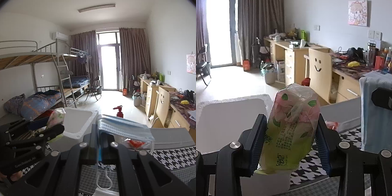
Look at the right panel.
For my lab report, what is the width of the soft tissue pack seen at 291,126? A rough figure will do.
Close to 4cm.
As seen in the photo, which lies farther from the camera: the small white container seen at 265,184 or the masks seen at 378,116?
It would be the small white container.
Report the depth value at the white foam box seen at 232,123. A rough figure will do.
31cm, roughly.
What's the camera's distance to the soft tissue pack seen at 291,126? A rough figure will do.
Close to 10cm.
